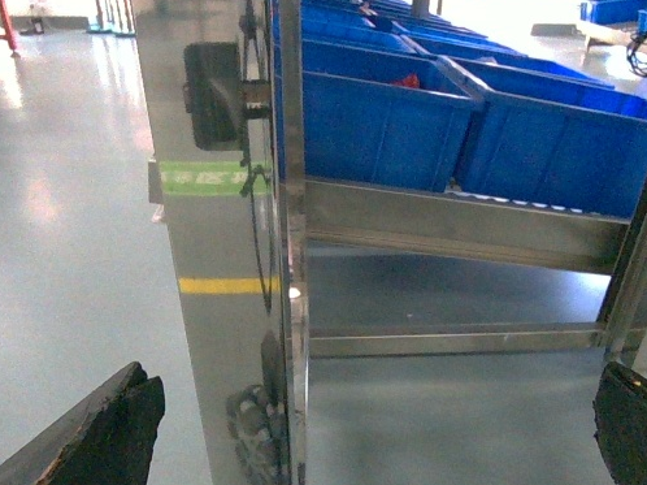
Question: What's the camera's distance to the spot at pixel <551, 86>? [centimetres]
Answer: Along the camera's viewing axis, the spot at pixel <551, 86> is 113.7 cm out.

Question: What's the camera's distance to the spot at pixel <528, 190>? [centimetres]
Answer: Along the camera's viewing axis, the spot at pixel <528, 190> is 90.5 cm out.

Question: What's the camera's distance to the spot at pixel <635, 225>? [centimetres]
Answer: Along the camera's viewing axis, the spot at pixel <635, 225> is 82.7 cm out.

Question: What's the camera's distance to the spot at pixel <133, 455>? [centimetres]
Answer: Along the camera's viewing axis, the spot at pixel <133, 455> is 8.8 cm out.

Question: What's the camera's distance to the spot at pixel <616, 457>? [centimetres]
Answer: Along the camera's viewing axis, the spot at pixel <616, 457> is 9.2 cm out.

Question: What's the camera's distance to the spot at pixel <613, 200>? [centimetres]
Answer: Along the camera's viewing axis, the spot at pixel <613, 200> is 92.4 cm out.

